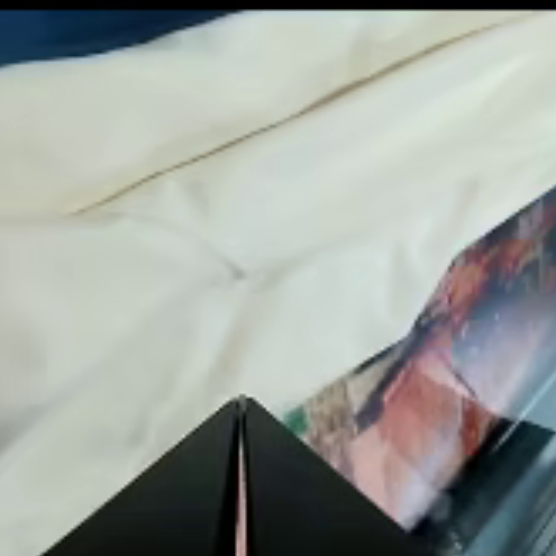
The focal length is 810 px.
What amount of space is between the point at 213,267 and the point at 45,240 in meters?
0.07

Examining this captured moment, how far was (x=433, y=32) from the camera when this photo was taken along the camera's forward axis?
0.36 m

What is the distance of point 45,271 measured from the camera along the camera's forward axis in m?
0.23

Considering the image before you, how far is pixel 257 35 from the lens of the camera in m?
0.28

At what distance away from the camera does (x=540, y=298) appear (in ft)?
1.81

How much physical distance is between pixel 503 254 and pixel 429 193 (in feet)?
0.39

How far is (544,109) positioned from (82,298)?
322 millimetres

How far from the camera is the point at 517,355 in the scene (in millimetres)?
548

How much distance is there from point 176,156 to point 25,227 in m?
0.06

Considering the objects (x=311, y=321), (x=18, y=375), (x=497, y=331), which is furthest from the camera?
(x=497, y=331)

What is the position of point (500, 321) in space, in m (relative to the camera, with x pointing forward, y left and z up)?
(0.512, -0.138, -0.027)

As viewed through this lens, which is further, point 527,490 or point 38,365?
point 527,490

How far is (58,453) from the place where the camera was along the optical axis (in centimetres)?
25.2

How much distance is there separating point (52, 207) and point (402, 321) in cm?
21.4

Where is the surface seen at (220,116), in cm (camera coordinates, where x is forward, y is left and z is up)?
(27.4, 1.9, 5.5)

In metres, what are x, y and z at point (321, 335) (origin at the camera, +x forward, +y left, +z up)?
(0.348, -0.019, -0.025)

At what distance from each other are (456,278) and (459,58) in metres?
0.12

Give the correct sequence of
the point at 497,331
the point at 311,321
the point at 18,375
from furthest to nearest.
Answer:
1. the point at 497,331
2. the point at 311,321
3. the point at 18,375

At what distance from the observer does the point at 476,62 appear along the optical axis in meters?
0.40

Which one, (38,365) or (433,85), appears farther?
(433,85)

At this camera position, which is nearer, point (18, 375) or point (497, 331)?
point (18, 375)

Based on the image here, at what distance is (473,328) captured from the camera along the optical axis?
0.48 meters

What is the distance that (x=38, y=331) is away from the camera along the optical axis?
236mm
